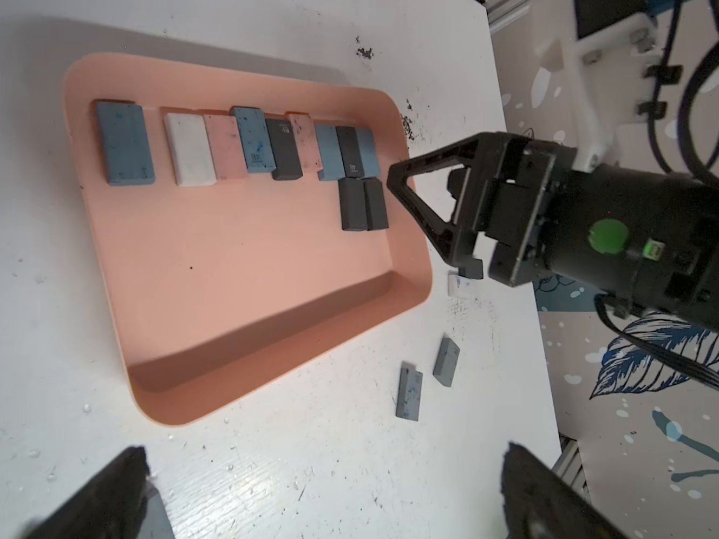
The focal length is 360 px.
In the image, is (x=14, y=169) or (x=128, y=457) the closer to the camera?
(x=128, y=457)

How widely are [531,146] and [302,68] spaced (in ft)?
0.732

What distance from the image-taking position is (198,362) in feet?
0.757

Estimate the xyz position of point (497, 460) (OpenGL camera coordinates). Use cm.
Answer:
(17.4, -23.0, -50.0)

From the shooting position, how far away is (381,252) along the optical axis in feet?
1.218

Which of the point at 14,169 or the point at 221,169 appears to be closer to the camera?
the point at 14,169

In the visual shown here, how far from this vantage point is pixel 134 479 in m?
0.086

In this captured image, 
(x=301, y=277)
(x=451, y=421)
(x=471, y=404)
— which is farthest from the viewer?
(x=471, y=404)

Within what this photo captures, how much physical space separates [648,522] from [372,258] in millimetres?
662

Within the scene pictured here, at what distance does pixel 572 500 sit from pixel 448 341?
14.03 inches

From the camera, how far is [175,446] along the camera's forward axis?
8.59 inches

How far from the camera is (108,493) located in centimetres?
7.5

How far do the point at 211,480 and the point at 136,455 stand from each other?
174 mm

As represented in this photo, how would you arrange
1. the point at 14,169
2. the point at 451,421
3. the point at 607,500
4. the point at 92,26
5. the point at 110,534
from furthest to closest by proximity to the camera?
the point at 607,500
the point at 451,421
the point at 92,26
the point at 14,169
the point at 110,534

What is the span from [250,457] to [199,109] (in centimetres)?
23.2

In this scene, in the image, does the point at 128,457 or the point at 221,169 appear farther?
the point at 221,169

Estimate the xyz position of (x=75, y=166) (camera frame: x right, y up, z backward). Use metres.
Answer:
(-0.161, 0.054, -0.189)

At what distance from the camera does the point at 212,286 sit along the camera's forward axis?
0.241 m

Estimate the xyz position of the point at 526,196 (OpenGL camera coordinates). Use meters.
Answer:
(0.078, 0.033, -0.183)

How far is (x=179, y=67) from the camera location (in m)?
0.200

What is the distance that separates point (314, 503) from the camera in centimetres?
29.0

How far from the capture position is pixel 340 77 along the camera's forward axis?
35.2 cm

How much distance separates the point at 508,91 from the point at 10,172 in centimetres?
72.6
